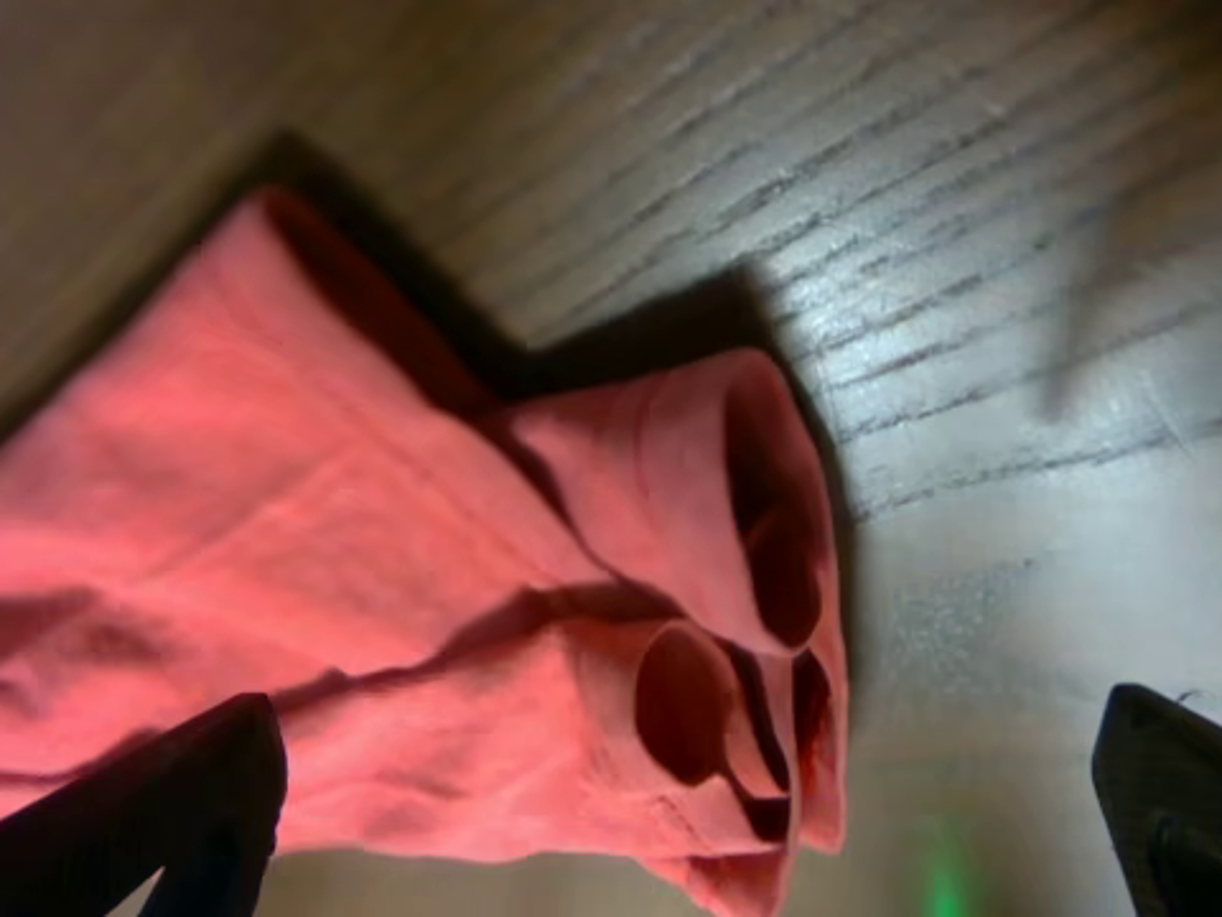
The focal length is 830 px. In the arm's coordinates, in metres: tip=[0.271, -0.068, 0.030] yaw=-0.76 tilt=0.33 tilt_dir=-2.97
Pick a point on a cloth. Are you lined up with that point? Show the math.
Cloth: at (512, 587)
Going straight down, the gripper lands at: (718, 595)
Offset right in the image ≈ -0.036 m
Offset up in the image ≈ -0.016 m
Image right, in the arm's axes = (cos(yaw), sin(yaw)) = (cos(-0.76), sin(-0.76)) = (0.725, -0.689)
Image up, in the arm's axes = (-sin(yaw), cos(yaw)) = (0.689, 0.725)
Move = offset right · image right + offset up · image up = -0.036 · (0.725, -0.689) + (-0.016) · (0.689, 0.725) = (-0.037, 0.013) m
Goal = tip + move = (0.271, -0.068) + (-0.037, 0.013) = (0.234, -0.055) m
Distance to move = √((-0.037)² + 0.013²) = 0.039 m
Lined up (within 0.02 m)? 0.039 ≥ 0.02, so no
